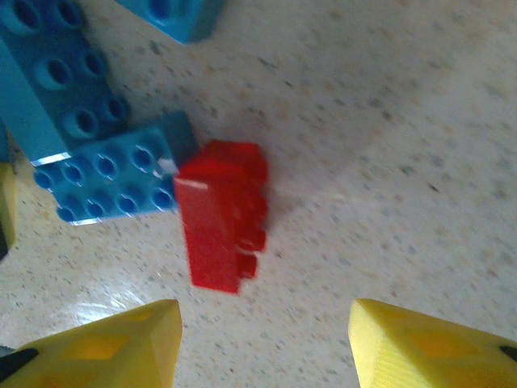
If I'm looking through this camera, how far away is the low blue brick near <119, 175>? I'd estimate 0.116 m.
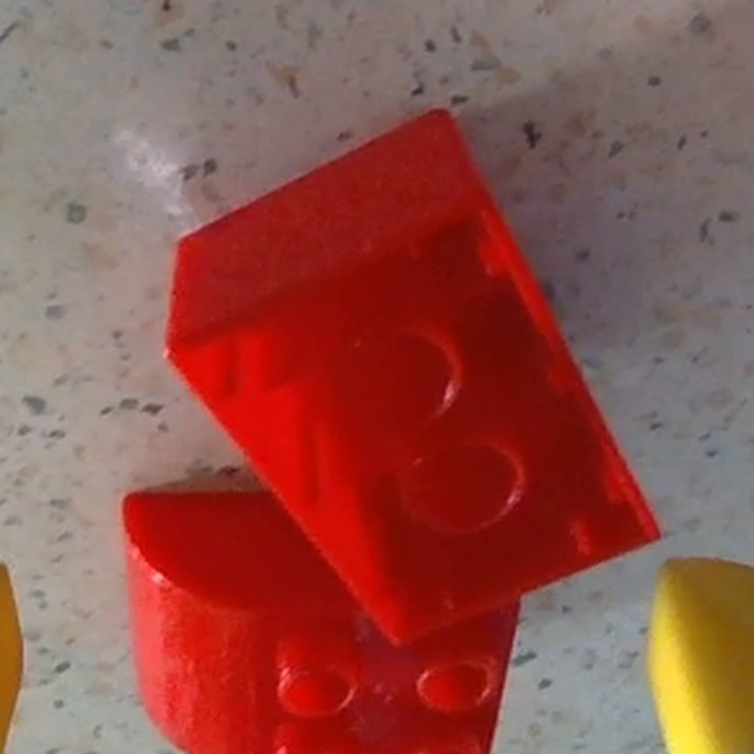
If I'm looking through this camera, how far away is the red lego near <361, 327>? I'd estimate 0.094 m.
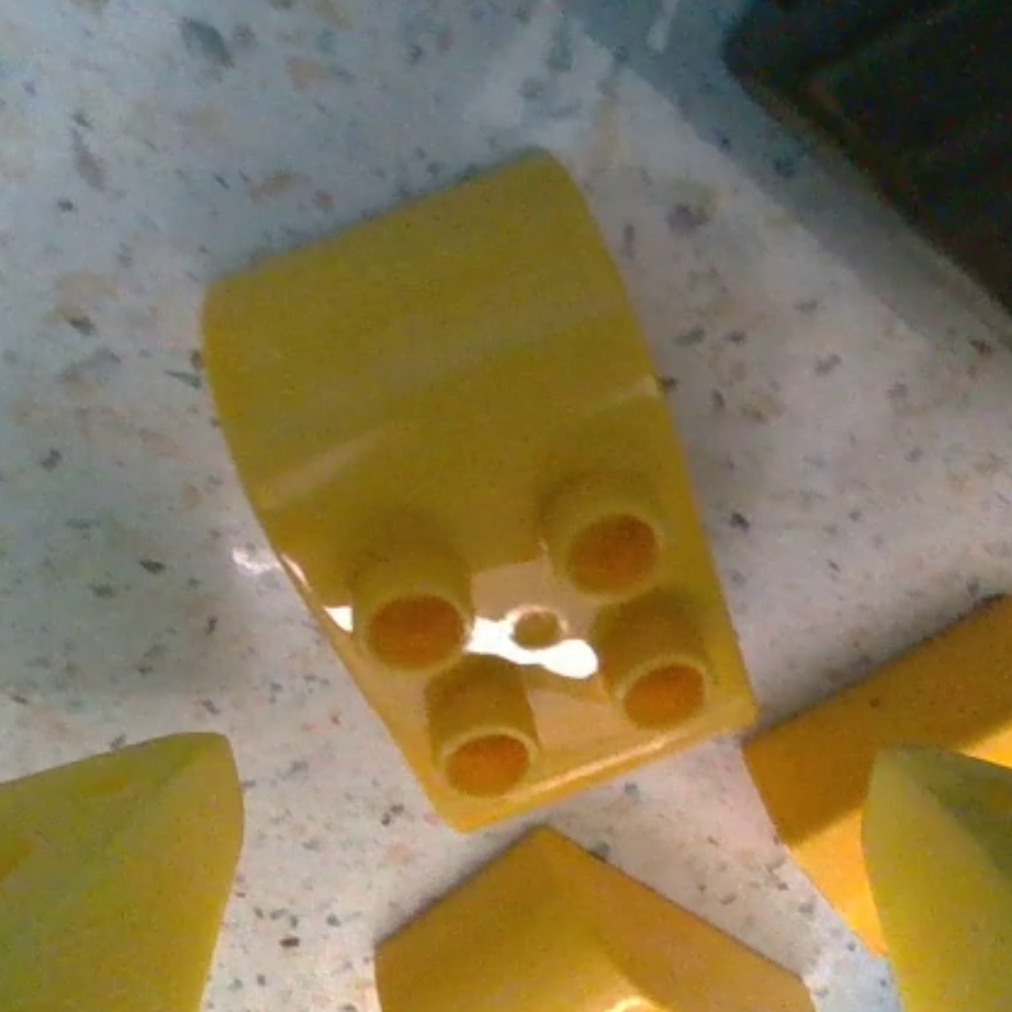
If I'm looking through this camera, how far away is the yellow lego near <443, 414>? I'd estimate 0.070 m.
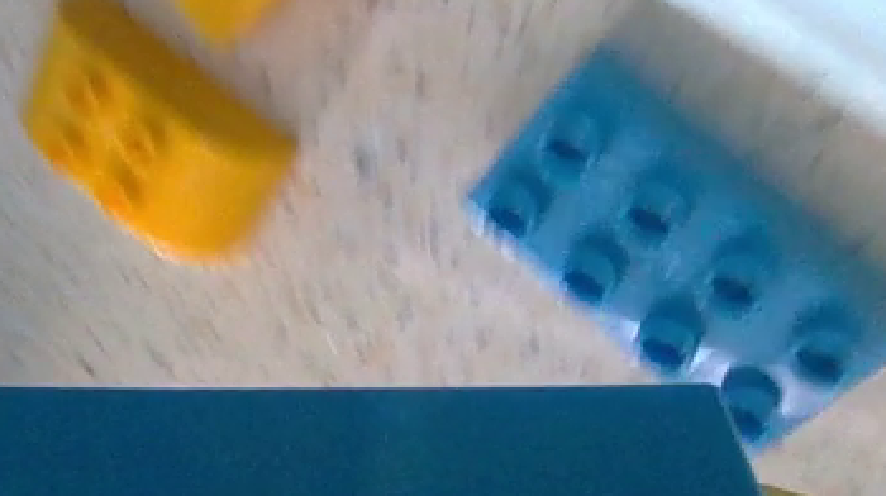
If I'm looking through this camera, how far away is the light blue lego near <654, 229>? I'd estimate 0.153 m.
